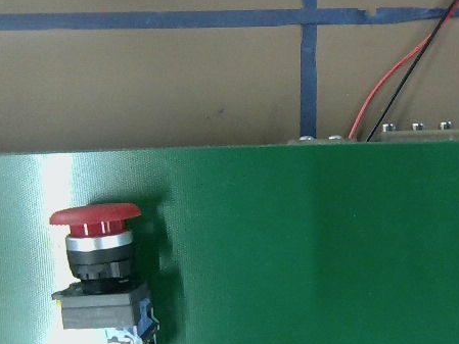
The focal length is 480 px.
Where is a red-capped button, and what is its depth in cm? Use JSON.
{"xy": [99, 219], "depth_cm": 21.6}
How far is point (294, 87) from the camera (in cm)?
29.9
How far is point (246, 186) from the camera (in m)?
0.235
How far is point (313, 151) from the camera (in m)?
0.233
